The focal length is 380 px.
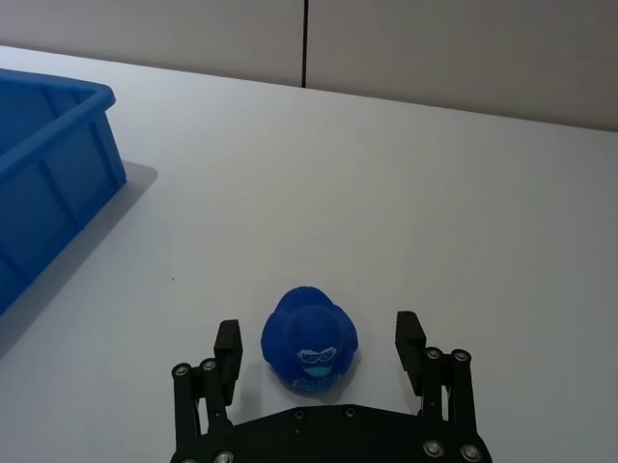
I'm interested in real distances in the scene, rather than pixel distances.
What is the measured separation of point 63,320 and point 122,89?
29.6 centimetres

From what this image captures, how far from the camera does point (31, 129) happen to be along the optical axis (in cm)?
28.4

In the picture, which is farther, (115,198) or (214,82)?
(214,82)

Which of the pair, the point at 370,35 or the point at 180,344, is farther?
the point at 370,35

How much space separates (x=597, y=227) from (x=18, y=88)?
0.422 meters

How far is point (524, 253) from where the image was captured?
253 millimetres

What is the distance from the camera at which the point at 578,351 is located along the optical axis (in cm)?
20.1

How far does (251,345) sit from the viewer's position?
7.84 inches

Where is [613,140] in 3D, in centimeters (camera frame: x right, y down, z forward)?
(29.6, -8.9, 36.4)

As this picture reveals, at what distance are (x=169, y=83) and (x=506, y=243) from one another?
0.375 metres

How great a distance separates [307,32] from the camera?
395 millimetres

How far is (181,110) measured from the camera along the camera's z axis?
0.382 meters

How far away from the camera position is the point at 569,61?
358 mm

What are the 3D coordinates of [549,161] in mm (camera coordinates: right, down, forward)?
(216, -63, 336)

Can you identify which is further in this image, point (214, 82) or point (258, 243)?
point (214, 82)

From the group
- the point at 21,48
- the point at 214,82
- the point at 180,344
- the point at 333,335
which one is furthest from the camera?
the point at 21,48

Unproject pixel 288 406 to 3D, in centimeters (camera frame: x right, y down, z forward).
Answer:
(-0.9, 8.2, 17.7)

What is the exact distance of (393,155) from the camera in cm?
33.6

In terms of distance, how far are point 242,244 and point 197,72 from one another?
0.295 m

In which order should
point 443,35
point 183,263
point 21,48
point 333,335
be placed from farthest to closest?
point 21,48, point 443,35, point 183,263, point 333,335

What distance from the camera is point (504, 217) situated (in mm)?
280

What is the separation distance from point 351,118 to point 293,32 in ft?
0.375

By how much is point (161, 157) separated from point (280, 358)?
223 mm
